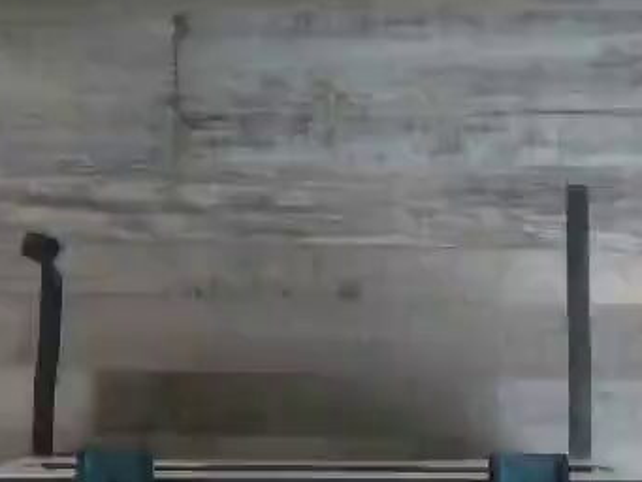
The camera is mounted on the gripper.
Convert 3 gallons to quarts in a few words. 12 quarts
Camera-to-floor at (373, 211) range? That's 0.988 metres.
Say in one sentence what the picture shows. A streaky grey-brown surface that looks like wood is seen from a camera, with two dark upright strips at the left and right and a pale bar with two teal parts along the bottom edge.
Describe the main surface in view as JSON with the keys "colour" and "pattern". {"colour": "grey-brown", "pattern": "streaky, like weathered wood"}
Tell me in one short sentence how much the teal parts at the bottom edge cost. I can't tell their price from a photo.
